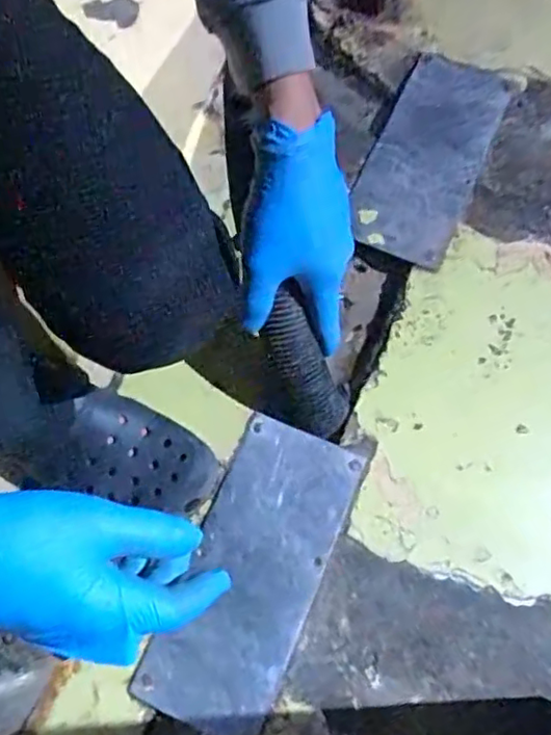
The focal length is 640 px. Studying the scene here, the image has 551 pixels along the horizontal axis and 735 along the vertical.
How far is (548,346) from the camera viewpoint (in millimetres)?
621

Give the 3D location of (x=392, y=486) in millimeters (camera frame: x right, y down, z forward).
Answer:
(102, 104, 564)

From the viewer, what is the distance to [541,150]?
72.9 cm

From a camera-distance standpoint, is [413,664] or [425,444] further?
[425,444]

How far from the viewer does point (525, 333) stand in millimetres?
625

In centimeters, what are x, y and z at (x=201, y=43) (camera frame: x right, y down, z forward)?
(-9.1, -39.4, 78.2)

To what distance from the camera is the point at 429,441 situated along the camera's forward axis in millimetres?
583

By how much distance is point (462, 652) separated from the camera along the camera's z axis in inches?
20.51

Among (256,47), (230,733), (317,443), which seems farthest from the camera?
(317,443)

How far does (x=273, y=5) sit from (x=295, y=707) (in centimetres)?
51.0

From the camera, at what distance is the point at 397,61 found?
767mm

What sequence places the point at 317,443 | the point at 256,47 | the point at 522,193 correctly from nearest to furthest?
the point at 256,47
the point at 317,443
the point at 522,193

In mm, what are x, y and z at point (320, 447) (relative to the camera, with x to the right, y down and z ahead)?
(40, 72, 574)

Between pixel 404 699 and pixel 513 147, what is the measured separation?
1.903ft

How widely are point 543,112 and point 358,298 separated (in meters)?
0.320

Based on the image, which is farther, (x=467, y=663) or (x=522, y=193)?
(x=522, y=193)

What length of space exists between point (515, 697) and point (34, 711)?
1.254ft

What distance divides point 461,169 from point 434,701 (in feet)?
1.725

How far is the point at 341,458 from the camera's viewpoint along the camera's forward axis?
0.570 metres

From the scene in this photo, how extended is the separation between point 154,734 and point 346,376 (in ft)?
1.145

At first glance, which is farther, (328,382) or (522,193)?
(522,193)

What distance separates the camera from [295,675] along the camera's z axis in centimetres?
50.9

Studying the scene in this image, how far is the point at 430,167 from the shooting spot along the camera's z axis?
70.4 cm
